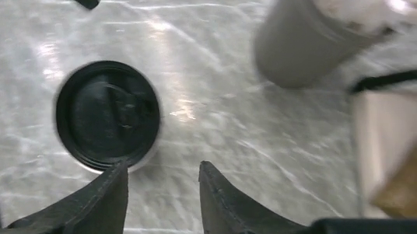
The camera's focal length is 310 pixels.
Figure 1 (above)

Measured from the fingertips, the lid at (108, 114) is 0.131 metres away.
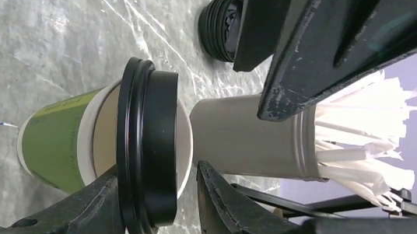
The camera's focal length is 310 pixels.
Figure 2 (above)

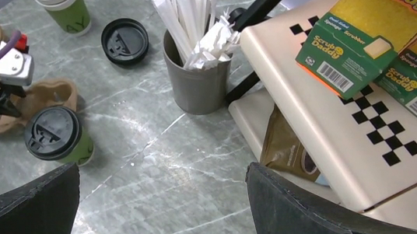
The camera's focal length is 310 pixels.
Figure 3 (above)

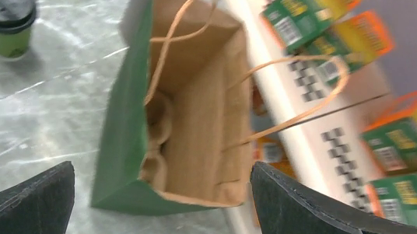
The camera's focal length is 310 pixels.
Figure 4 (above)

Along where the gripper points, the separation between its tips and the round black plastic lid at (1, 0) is 0.318 metres.
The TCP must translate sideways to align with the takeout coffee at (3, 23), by 0.225 metres left.
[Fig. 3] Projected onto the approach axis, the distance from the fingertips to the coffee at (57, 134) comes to 0.211 metres.
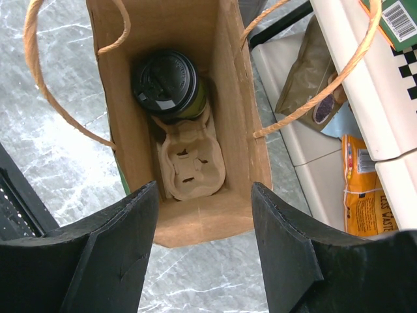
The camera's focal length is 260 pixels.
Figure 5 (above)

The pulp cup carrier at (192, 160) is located 0.294 metres from the end effector's fingertips.
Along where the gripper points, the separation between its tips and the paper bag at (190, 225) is 0.009 metres.
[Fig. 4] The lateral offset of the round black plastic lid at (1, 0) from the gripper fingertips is 0.233 metres left.
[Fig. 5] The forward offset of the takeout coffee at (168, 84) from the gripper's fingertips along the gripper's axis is 0.192 metres.
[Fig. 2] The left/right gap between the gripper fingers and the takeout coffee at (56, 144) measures 0.065 metres left.
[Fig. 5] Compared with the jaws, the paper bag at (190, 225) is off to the left.
